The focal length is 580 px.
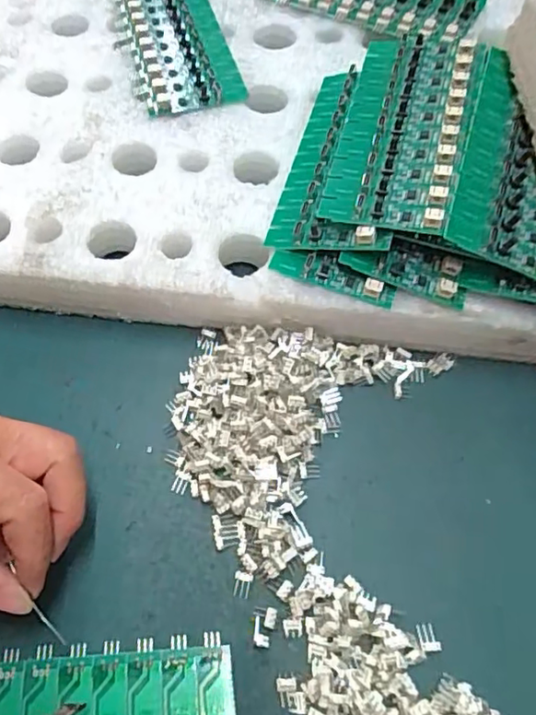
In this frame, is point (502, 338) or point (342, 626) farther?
point (502, 338)

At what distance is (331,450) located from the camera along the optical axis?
0.29 m

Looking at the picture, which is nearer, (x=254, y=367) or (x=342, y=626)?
(x=342, y=626)

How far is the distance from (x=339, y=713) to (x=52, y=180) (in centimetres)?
29.4

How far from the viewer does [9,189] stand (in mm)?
309

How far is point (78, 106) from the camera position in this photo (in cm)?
34.5

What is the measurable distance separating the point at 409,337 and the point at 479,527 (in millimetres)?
94

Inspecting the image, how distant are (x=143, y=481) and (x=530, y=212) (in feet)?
0.73

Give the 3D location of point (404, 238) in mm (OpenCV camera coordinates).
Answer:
(63, -56, 286)

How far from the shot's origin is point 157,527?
0.26m

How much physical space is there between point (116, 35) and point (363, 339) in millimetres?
263

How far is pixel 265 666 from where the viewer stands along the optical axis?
236 millimetres

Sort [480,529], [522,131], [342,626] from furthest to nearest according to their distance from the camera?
[522,131], [480,529], [342,626]

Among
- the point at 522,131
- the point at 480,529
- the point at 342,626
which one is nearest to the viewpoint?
the point at 342,626

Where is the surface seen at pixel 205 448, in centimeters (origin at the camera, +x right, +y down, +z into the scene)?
(-3.1, 4.4, 27.3)

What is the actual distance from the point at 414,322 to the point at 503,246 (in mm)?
50

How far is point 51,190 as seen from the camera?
0.31 m

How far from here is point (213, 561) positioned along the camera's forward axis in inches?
10.03

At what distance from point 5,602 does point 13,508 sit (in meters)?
0.04

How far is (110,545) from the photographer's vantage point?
25.7cm

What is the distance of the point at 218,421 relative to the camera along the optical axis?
0.28 metres

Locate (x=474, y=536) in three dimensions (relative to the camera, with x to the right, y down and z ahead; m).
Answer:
(0.091, 0.081, 0.273)
